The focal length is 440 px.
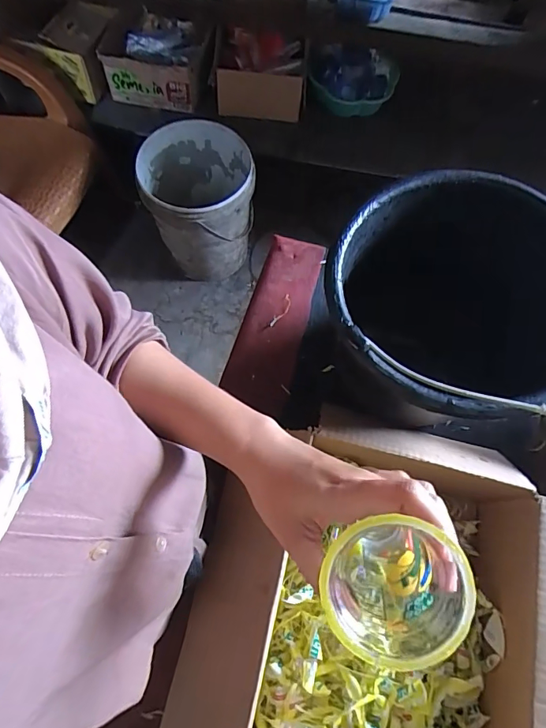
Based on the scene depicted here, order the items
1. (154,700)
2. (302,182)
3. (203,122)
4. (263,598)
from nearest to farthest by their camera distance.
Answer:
1. (263,598)
2. (154,700)
3. (203,122)
4. (302,182)

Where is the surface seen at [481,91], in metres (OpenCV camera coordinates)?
(0.595, -0.774, 1.264)

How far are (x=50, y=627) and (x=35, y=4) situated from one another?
136.0 centimetres

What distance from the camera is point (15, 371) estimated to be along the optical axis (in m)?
0.209

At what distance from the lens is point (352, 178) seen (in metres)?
1.339

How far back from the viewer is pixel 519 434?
616mm

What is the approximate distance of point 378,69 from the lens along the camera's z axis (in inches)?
51.26

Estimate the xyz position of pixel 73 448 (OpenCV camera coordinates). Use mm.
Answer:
(-105, 44, 234)

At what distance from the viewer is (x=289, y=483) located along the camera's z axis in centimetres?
26.1

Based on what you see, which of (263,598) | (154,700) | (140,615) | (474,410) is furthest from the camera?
(154,700)

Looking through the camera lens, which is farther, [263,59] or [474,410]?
[263,59]

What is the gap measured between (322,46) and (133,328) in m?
1.219

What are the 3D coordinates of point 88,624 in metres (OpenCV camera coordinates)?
(-0.108, 0.152, 0.259)

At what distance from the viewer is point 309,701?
44.9 cm

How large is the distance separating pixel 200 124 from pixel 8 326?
115.9 cm

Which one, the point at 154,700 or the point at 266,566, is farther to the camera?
the point at 154,700

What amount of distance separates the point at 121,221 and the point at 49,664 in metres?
1.525

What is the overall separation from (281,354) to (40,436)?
0.460 meters

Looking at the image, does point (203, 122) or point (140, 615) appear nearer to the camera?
point (140, 615)

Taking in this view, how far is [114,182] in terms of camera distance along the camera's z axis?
4.790ft

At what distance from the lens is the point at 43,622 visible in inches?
8.85

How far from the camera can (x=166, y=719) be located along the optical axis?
446 millimetres

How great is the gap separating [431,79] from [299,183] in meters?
0.479
